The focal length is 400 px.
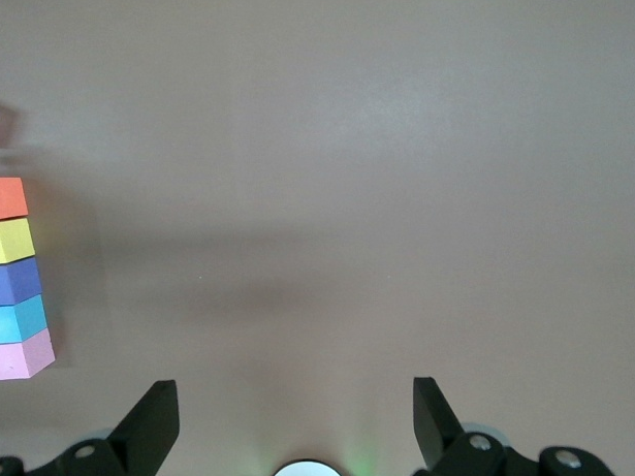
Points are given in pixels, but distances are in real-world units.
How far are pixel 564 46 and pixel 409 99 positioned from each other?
238mm

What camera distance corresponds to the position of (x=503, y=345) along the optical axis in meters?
0.665

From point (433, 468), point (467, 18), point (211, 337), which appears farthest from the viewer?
point (211, 337)

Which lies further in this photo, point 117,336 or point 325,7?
point 117,336

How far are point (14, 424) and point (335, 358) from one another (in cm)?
58.5

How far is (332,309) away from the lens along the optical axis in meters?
0.660

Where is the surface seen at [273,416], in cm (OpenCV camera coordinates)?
(-7.8, 31.4, 69.8)

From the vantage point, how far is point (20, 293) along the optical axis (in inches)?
24.35

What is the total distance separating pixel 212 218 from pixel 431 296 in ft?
1.234

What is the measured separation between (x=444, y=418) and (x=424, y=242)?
53.8cm

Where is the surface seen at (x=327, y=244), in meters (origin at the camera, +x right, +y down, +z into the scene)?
(0.017, 0.010, 0.640)

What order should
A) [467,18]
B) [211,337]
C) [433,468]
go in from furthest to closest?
[211,337]
[467,18]
[433,468]

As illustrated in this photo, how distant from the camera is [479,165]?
24.12 inches

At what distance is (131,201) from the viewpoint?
63.5 centimetres

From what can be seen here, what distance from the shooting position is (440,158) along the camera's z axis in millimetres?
612

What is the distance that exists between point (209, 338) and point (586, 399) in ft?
2.163

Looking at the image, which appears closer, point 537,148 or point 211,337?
point 537,148

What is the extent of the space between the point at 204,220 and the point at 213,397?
1.017 feet

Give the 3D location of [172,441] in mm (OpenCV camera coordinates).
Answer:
(-54, 76, 149)

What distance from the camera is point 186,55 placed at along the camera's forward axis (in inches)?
23.35

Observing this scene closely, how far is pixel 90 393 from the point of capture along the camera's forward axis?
698 millimetres

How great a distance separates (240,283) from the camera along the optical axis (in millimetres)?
655
